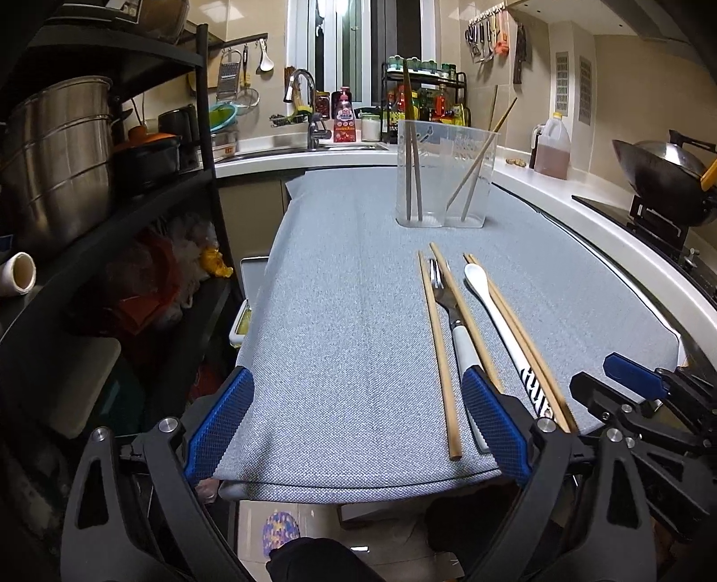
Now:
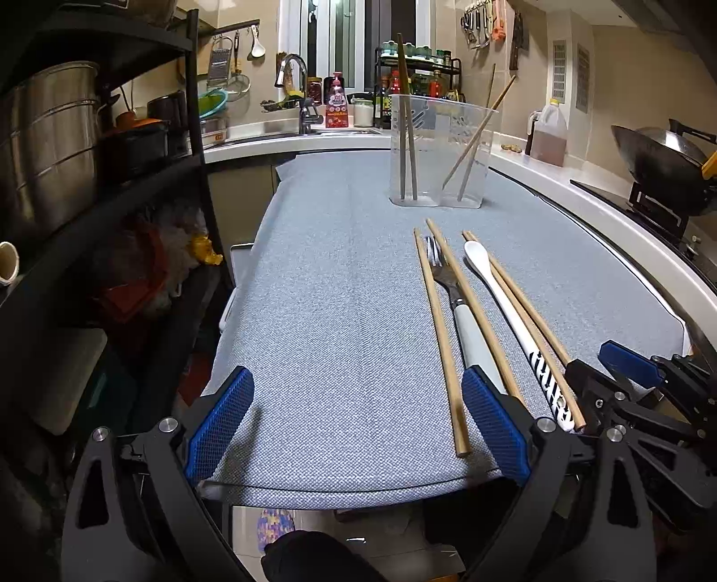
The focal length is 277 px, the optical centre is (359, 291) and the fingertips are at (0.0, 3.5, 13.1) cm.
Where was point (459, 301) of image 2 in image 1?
[457, 322]
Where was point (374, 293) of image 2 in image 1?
[381, 314]
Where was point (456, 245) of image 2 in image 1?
[458, 267]
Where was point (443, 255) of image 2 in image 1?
[445, 278]
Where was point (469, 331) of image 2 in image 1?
[465, 351]
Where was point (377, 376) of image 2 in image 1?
[382, 390]
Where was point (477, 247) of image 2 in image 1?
[477, 269]
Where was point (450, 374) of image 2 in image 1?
[447, 389]
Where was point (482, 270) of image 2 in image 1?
[480, 291]
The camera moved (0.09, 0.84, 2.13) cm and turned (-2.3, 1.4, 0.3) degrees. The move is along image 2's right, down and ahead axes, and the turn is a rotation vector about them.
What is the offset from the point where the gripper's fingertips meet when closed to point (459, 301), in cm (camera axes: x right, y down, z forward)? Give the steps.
In image 1: (457, 322)
Lens distortion: too large to triangulate
Depth by eye: about 18.4 cm
Right of the camera: about 7.0 cm
Down from the camera: about 0.7 cm
Offset = (right, down, depth) - fingertips = (7.0, 0.7, 18.4) - (0.0, 3.5, 13.1) = (7.0, -2.8, 5.3) cm
If I closed now, would that point be between the fingertips? no
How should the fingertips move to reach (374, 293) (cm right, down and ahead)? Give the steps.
In image 1: (381, 314)
Lens distortion: small
Corrected for the turn = (381, 314) rotated by (2.3, -1.4, -0.3) degrees = (374, 303)
Parallax in y = 303 - 293 = 10 px
Pixels from centre = 303 - 291 = 12 px
Depth = (focal length * move down - pixels from centre * move ahead) / parallax = (277 * 0.84 - 12 * 2.13) / 10 = (232.68 - 25.56) / 10 = 207.12 / 10 = 20.7 cm
Right of the camera = (x - centre x) * depth / focal length = (374 - 359) * 20.7 / 277 = 1.1 cm
Down from the camera = (y - centre y) * depth / focal length = (293 - 291) * 20.7 / 277 = 0.1 cm
Offset = (right, down, depth) - fingertips = (1.1, 0.1, 20.7) - (0.0, 3.5, 13.1) = (1.1, -3.4, 7.6) cm
If I closed now, would that point be between the fingertips? no
